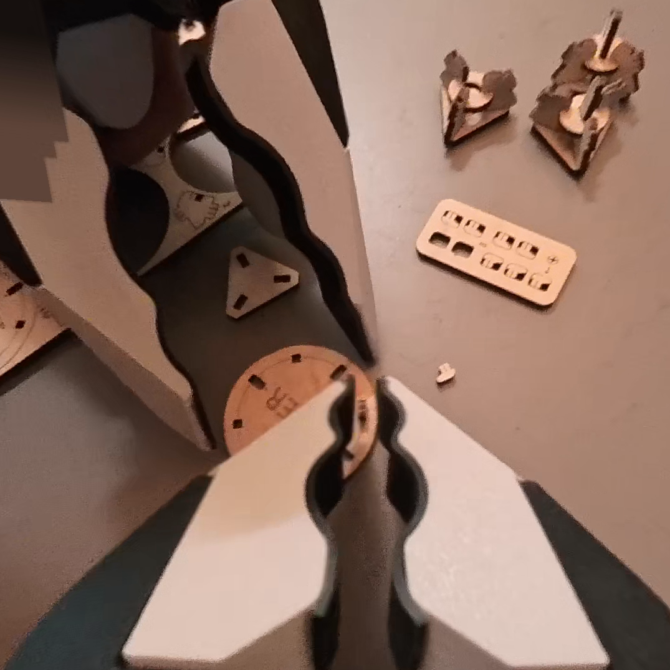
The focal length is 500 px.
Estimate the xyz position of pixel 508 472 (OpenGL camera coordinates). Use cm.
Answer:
(3.4, -2.7, -9.1)

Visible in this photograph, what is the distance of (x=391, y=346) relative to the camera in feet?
0.59

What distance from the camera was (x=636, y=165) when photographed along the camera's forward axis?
0.643 feet

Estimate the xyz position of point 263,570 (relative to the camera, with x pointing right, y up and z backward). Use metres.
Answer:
(-0.011, -0.036, -0.071)

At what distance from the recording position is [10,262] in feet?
0.41

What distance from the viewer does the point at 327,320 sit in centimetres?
18.7

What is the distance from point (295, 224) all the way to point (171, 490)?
0.10 m

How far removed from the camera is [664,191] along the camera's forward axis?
7.47 inches

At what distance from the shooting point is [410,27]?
0.24 m

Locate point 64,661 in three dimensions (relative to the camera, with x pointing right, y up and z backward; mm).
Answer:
(-34, -42, -59)

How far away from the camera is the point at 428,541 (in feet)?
0.25

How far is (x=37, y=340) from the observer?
195 mm

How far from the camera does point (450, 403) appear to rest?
16.7 cm
